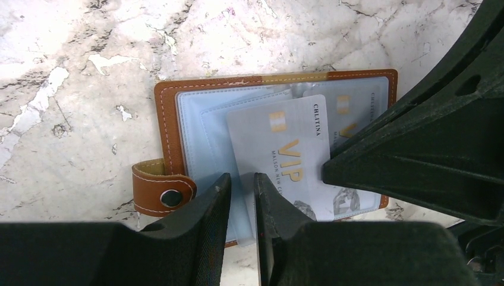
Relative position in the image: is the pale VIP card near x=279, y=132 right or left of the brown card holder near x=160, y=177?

Right

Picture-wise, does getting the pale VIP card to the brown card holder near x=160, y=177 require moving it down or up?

Down

